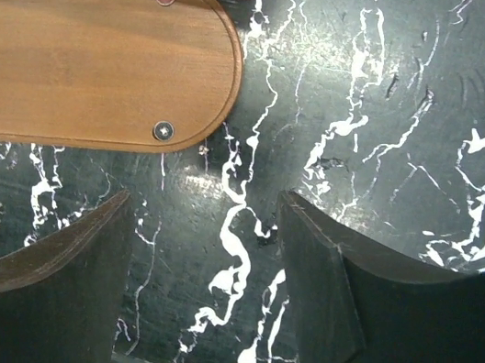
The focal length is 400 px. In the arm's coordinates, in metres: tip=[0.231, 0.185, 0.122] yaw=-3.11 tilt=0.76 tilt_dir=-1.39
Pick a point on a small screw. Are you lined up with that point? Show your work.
Small screw: at (163, 129)
Where the gripper would land if lowered vertically: (220, 154)
Error right in the image ≈ -0.030 m
Error up in the image ≈ 0.018 m
Image right, in the arm's axes = (cos(yaw), sin(yaw)) = (cos(-3.11), sin(-3.11)) = (-1.000, -0.032)
Image up, in the arm's axes = (-sin(yaw), cos(yaw)) = (0.032, -1.000)
Move = error right × image right + error up × image up = -0.030 × (-1.000, -0.032) + 0.018 × (0.032, -1.000) = (0.031, -0.017) m
Target = tip + move = (0.231, 0.185) + (0.031, -0.017) = (0.262, 0.168) m
Distance to move = √(0.031² + (-0.017)²) = 0.035 m
Lined up (within 0.02 m)? 0.035 ≥ 0.02, so no
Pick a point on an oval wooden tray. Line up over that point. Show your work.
Oval wooden tray: at (43, 57)
Where the gripper would land if lowered vertically: (220, 154)
Error right in the image ≈ -0.101 m
Error up in the image ≈ 0.061 m
Image right, in the arm's axes = (cos(yaw), sin(yaw)) = (cos(-3.11), sin(-3.11)) = (-1.000, -0.032)
Image up, in the arm's axes = (-sin(yaw), cos(yaw)) = (0.032, -1.000)
Move = error right × image right + error up × image up = -0.101 × (-1.000, -0.032) + 0.061 × (0.032, -1.000) = (0.103, -0.058) m
Target = tip + move = (0.231, 0.185) + (0.103, -0.058) = (0.334, 0.127) m
Distance to move = √(0.103² + (-0.058)²) = 0.118 m
Lined up to begin with (within 0.02 m)? 0.118 ≥ 0.02, so no
